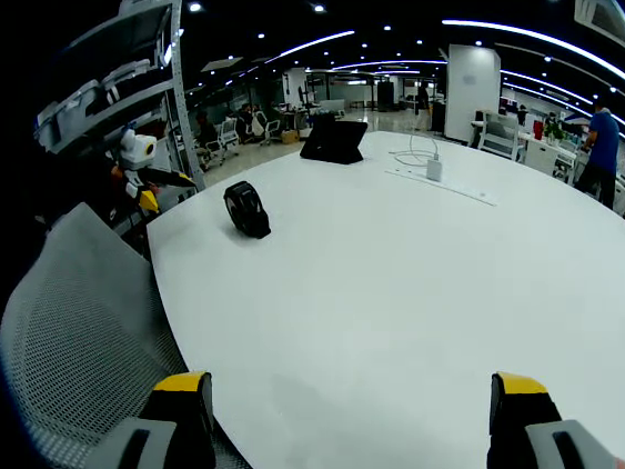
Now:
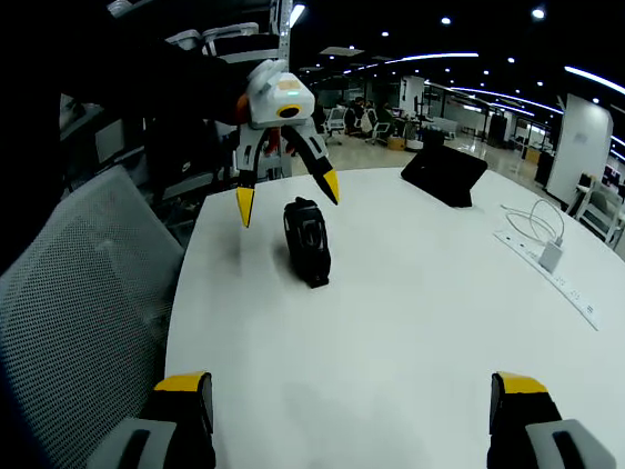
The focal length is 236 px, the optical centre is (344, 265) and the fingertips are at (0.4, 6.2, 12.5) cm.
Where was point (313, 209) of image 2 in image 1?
[245, 185]
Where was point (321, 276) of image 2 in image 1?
[264, 228]
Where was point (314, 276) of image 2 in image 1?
[259, 230]
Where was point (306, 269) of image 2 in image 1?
[253, 226]
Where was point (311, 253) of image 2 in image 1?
[253, 215]
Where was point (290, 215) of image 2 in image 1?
[230, 194]
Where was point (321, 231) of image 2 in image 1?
[256, 197]
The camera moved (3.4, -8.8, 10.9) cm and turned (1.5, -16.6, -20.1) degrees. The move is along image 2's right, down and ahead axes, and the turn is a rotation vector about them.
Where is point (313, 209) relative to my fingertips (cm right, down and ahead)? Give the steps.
Match in image 1: (245, 185)
Lens distortion: too large to triangulate
Depth by eye ≈ 27.7 cm
Right of the camera ≈ -3.7 cm
Down from the camera ≈ -6.8 cm
From the fingertips = (right, down, depth) - fingertips = (-3.7, -6.8, 27.7) - (0.4, 6.2, 12.5) = (-4.1, -13.0, 15.2) cm
Would the fingertips close on that exact spot? no
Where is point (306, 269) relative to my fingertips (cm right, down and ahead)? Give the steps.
Match in image 1: (253, 226)
Lens distortion: too large to triangulate
Depth by eye ≈ 28.5 cm
Right of the camera = (x - centre x) * depth / focal length = (306 - 344) * 28.5 / 236 = -4.6 cm
Down from the camera = (y - centre y) * depth / focal length = (269 - 265) * 28.5 / 236 = 0.5 cm
From the fingertips = (right, down, depth) - fingertips = (-4.6, 0.5, 28.5) - (0.4, 6.2, 12.5) = (-5.0, -5.7, 16.0) cm
Would the fingertips close on that exact spot? no
